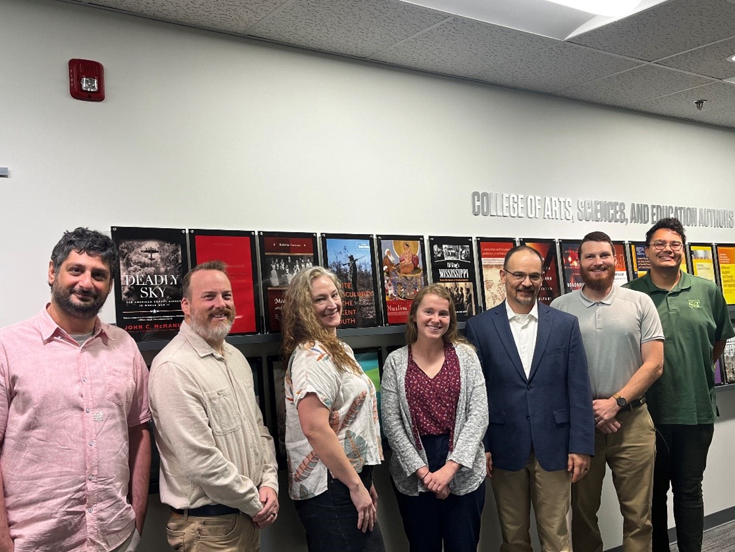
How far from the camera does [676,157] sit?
4.76 metres

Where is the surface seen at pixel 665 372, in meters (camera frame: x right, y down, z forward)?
(1.45, 0.47, 3.49)

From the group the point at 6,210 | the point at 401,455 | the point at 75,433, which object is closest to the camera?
the point at 75,433

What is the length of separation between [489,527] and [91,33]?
2.82 metres

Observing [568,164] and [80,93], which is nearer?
[80,93]

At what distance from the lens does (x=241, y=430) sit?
2.30 meters

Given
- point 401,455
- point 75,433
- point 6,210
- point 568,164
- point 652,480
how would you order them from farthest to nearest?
point 568,164 > point 652,480 > point 401,455 > point 6,210 > point 75,433

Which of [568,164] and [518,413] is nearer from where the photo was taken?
[518,413]

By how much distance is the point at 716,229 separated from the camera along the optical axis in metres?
4.95

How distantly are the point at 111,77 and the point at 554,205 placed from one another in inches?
97.6

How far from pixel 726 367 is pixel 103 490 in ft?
13.1

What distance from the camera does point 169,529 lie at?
2.26m

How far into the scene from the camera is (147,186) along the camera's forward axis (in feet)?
8.55

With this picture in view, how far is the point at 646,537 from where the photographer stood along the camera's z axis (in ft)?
10.6

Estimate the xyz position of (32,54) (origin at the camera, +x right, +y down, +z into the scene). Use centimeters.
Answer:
(-115, -76, 240)

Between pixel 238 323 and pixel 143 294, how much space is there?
38 cm

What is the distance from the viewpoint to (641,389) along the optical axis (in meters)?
3.20

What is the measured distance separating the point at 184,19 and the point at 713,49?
246 centimetres

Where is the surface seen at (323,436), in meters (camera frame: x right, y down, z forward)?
(-0.15, 0.55, 2.39)

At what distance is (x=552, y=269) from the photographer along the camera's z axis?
3.90m

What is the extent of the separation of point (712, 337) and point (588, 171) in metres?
1.16

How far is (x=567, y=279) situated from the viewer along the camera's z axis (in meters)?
3.96

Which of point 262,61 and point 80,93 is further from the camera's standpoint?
point 262,61
